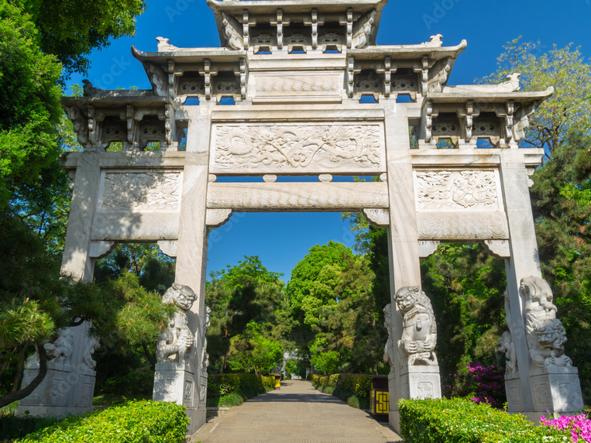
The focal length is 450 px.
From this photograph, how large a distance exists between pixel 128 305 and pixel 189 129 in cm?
481

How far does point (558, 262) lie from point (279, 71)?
24.9ft

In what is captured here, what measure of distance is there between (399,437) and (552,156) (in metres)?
7.98

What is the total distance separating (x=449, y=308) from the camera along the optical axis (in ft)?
41.1

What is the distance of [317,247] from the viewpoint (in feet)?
112

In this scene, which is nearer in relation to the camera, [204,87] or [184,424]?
[184,424]

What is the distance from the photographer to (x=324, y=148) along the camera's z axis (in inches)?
359

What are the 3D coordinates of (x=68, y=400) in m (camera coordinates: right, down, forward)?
(-3.90, 3.07, 7.62)

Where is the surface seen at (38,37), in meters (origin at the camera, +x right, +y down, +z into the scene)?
(-3.54, -2.53, 6.21)

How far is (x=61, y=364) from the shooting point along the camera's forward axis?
7.61 metres

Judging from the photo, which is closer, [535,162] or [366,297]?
[535,162]

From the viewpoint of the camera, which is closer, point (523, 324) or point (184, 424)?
point (184, 424)

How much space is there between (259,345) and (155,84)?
13.2m

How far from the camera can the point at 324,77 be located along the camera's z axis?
31.8 ft

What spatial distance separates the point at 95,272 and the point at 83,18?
614 centimetres

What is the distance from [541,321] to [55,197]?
11.1m

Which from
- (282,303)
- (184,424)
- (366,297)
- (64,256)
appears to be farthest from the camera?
(282,303)

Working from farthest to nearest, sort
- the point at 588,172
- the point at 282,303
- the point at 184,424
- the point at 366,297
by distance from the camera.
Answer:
the point at 282,303
the point at 366,297
the point at 588,172
the point at 184,424

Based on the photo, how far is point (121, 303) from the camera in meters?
5.58

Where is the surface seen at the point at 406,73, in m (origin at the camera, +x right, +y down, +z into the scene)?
(2.35, -3.16, 9.70)

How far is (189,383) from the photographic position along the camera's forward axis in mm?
7541

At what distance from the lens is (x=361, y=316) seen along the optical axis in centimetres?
1509

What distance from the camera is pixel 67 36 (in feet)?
28.0
